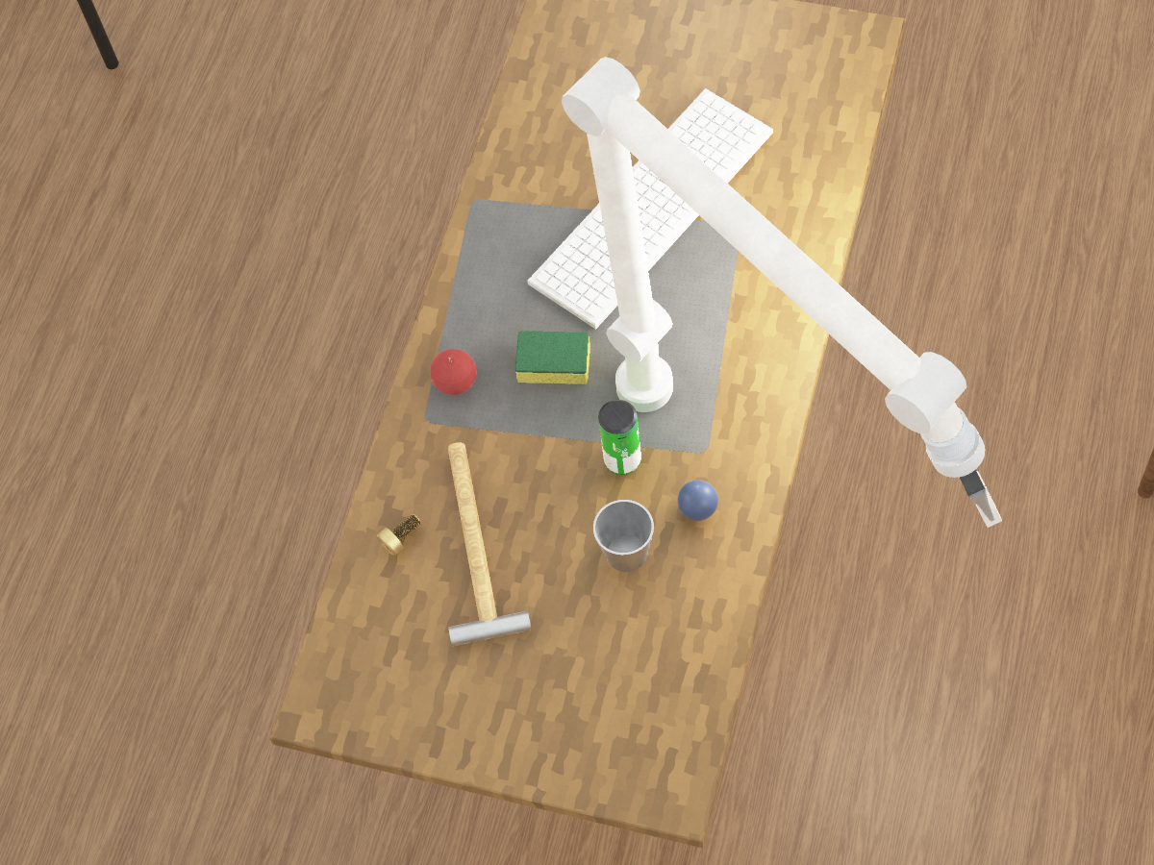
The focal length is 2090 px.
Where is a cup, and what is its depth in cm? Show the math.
Position in the image: (624, 533)
Opposite edges: (611, 502), (642, 564)
Apparent size = √((642 − 611)² + (564 − 502)²) = 69 px
Actual size ≈ 9.5 cm
Distance = focal length × actual size / apparent size = 2090 × 9.5 / 69 = 287.8 cm
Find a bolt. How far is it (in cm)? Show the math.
Position in the image: (397, 534)
Opposite edges: (384, 547), (416, 515)
Apparent size = √((416 − 384)² + (547 − 515)²) = 45 px
Actual size ≈ 6.5 cm
Distance = focal length × actual size / apparent size = 2090 × 6.5 / 45 = 301.9 cm
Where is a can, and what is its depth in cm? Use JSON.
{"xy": [619, 436], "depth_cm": 284.6}
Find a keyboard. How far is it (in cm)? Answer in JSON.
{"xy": [660, 209], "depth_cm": 313.6}
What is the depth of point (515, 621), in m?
2.83
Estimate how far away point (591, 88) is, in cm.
239.4
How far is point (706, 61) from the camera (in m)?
3.28
